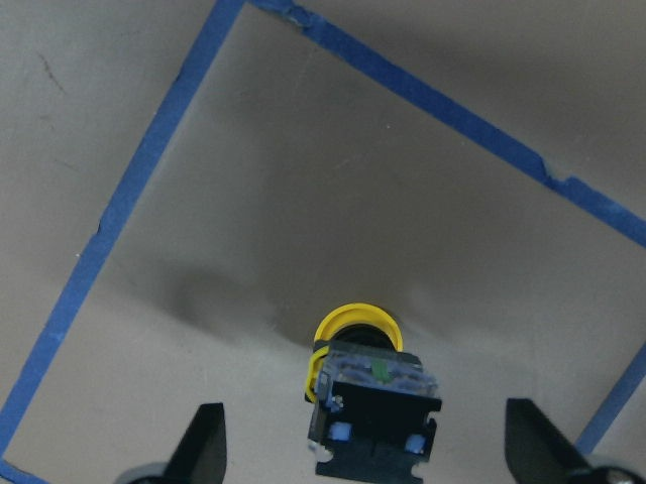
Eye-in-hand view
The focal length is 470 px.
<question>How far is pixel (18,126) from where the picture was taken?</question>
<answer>19.5 cm</answer>
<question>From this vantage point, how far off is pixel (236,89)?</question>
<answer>19.6 cm</answer>
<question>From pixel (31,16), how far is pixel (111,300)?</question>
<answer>12.2 cm</answer>
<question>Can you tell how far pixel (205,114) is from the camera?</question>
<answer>19.7 cm</answer>
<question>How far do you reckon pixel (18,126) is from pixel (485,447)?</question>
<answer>25.1 cm</answer>
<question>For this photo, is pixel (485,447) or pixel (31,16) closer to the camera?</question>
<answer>pixel (31,16)</answer>
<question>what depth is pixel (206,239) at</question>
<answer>20.4 cm</answer>
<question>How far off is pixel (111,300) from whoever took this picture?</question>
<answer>20.6 cm</answer>
